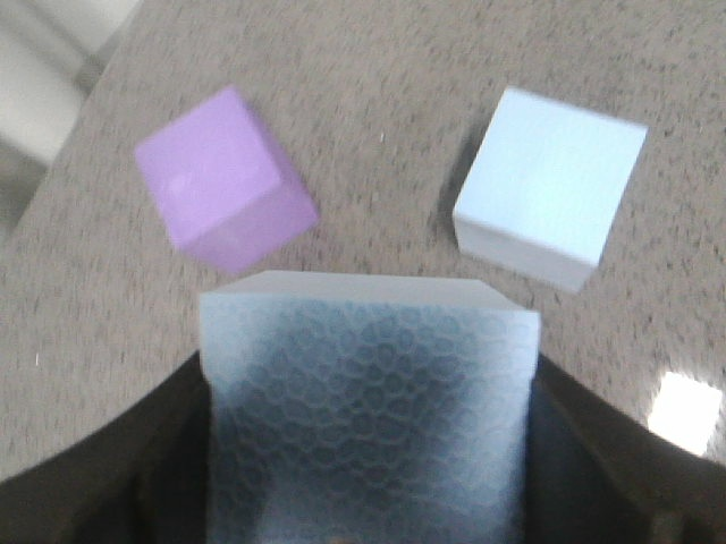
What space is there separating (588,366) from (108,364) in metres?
0.257

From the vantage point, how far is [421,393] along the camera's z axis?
0.094 meters

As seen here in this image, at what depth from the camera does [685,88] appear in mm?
287

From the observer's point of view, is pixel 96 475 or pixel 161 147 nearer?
pixel 96 475

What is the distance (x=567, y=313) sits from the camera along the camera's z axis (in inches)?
10.70

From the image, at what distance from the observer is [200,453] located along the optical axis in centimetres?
9.2

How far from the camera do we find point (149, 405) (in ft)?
0.292

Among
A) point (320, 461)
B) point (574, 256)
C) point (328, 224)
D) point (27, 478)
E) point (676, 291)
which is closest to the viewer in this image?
point (27, 478)

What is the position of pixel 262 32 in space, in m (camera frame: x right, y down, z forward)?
(-0.065, -0.137, 0.358)

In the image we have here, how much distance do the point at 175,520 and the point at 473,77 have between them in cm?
28.5

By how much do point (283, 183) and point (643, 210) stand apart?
6.96 inches

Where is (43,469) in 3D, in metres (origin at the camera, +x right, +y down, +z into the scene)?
(-0.040, 0.028, 0.070)

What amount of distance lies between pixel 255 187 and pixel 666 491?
0.719 ft

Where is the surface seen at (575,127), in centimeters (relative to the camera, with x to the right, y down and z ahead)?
(8.7, -4.9, 22.9)

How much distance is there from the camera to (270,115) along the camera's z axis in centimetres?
34.0

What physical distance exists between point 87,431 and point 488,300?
0.937ft

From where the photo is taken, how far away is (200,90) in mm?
356

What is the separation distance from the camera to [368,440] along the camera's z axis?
94mm

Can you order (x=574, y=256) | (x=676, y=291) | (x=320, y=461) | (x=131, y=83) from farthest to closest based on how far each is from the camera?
(x=131, y=83)
(x=676, y=291)
(x=574, y=256)
(x=320, y=461)

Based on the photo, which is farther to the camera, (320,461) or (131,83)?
(131,83)

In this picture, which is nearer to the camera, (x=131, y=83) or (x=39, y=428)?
(x=39, y=428)

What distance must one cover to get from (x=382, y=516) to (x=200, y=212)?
0.196m

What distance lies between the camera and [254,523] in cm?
9.5
